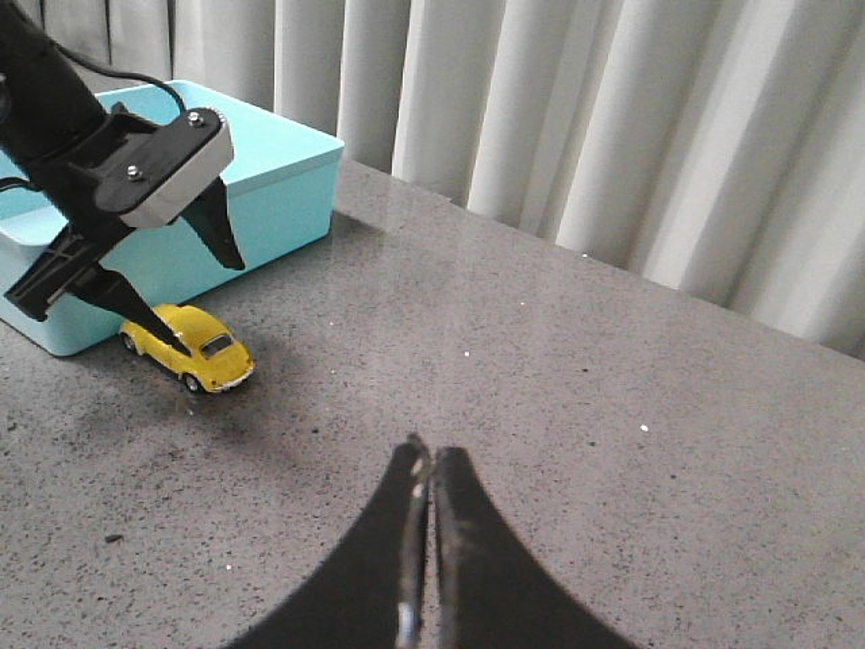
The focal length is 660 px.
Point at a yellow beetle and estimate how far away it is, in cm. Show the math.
Location: (218, 364)
Opposite edges: (171, 371), (209, 315)
Size in pixels = sqrt((209 - 171)**2 + (371 - 315)**2) = 68 px
Real size ~ 4.8 cm
Distance from the camera = focal length * real size / size in pixels = 660 * 4.8 / 68 = 46.6 cm
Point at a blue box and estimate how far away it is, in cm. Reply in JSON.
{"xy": [280, 176], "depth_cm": 58.3}
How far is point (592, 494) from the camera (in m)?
0.451
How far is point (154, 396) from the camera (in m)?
0.470
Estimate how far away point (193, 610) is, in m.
0.345
